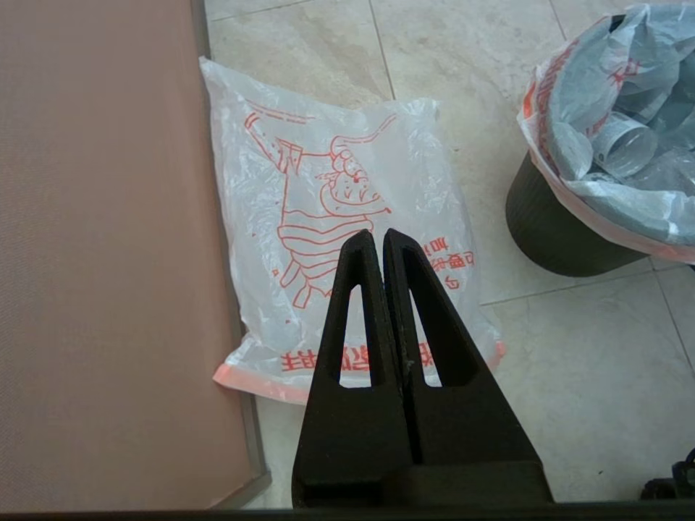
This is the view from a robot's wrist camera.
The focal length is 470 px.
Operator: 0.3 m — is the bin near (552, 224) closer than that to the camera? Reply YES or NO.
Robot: NO
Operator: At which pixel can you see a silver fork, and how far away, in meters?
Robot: no silver fork in view
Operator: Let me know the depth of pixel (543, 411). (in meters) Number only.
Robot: 0.67
